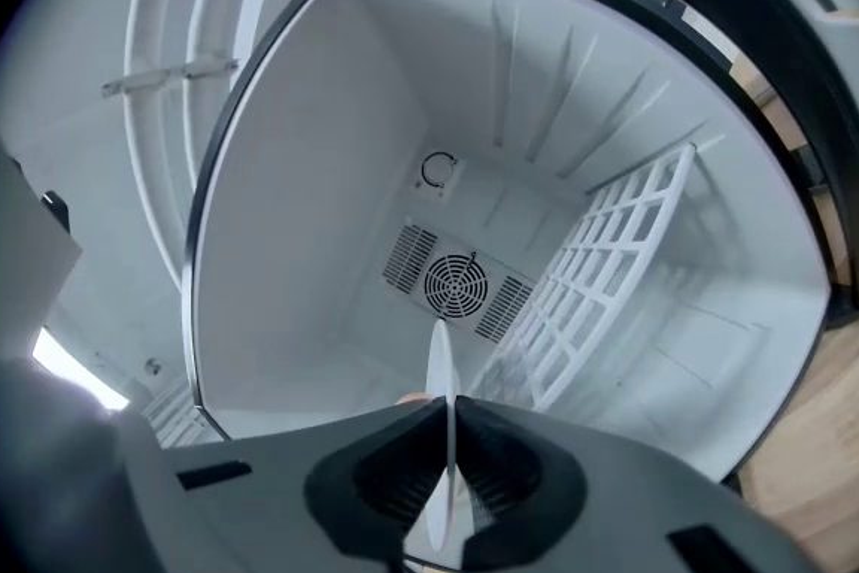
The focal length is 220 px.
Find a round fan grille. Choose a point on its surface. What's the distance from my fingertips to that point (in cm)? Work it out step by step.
Where the fingertips would meet: at (441, 393), depth ≈ 10.7 cm
Round fan grille: at (457, 285), depth ≈ 27.8 cm
Ahead = object depth − fingertip depth = 27.8 − 10.7 = 17.1 cm
Right of the fingertips ≈ 0.9 cm
Down from the fingertips ≈ -5.6 cm
Straight-line distance = √(ahead² + right² + down²) = √(17.1² + 0.9² + (-5.6)²) = 18.0 cm
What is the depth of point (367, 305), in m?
0.309
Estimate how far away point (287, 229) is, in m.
0.154
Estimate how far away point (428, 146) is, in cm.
25.6
